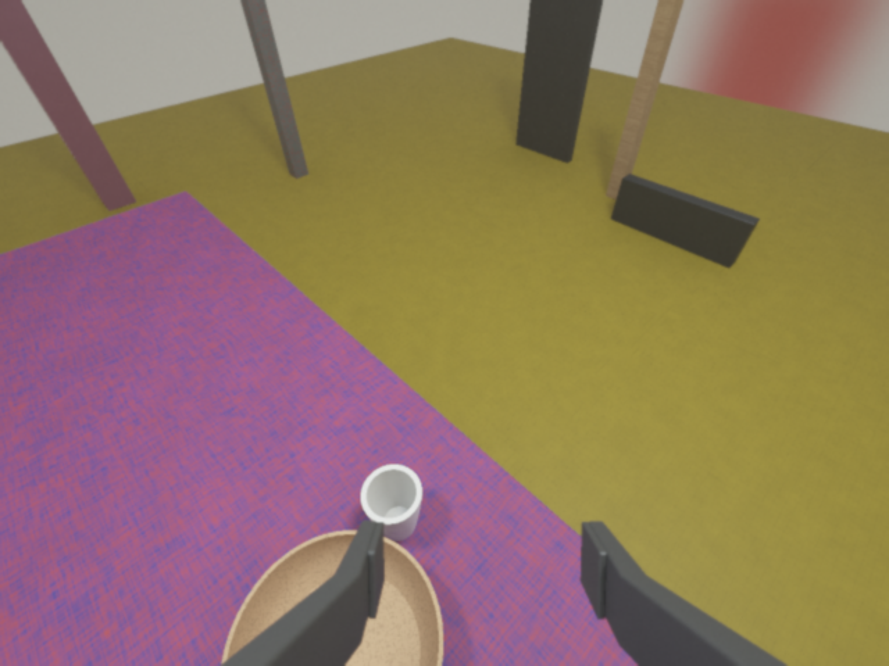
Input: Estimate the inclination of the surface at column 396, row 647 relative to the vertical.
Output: around 90 degrees
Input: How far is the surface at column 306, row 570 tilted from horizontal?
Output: around 66 degrees
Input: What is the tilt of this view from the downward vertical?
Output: around 45 degrees
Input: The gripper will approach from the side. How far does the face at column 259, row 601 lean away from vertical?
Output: around 8 degrees
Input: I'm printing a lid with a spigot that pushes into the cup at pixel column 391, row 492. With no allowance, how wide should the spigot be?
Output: around 4 centimeters
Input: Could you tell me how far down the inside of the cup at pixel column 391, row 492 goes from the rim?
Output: around 5 centimeters
